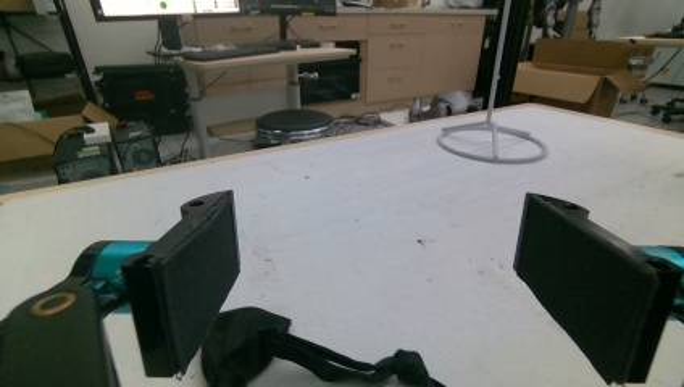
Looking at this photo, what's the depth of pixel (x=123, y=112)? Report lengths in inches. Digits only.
91.8
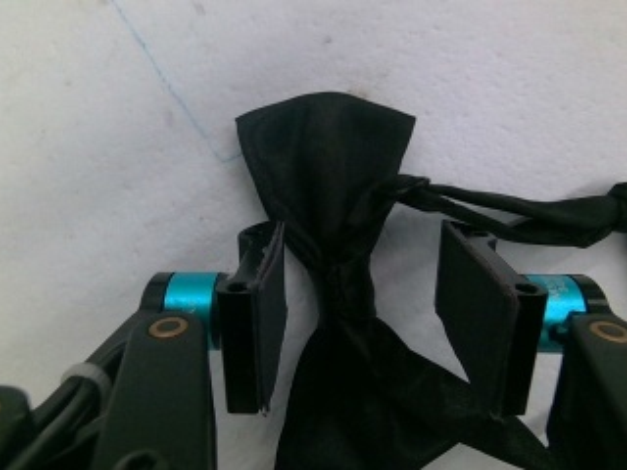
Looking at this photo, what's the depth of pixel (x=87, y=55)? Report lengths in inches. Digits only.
4.8
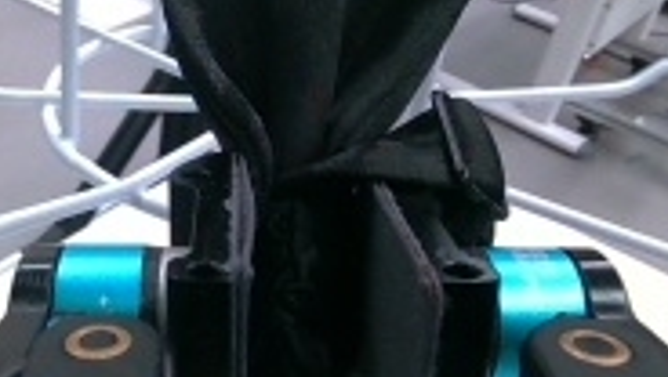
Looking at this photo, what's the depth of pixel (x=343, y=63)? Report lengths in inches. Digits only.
3.6
